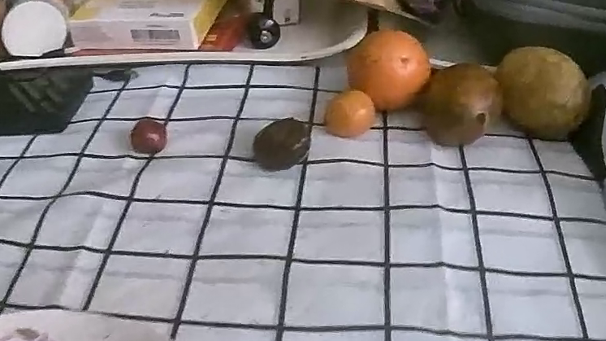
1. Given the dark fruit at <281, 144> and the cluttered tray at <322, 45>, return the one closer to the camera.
The dark fruit
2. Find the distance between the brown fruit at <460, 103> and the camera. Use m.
0.341 m
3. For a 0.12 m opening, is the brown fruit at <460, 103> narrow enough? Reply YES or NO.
YES
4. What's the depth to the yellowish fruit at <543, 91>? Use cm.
34.4 cm
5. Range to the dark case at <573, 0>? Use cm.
35.5 cm
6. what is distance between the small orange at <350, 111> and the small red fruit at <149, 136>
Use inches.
4.7 in
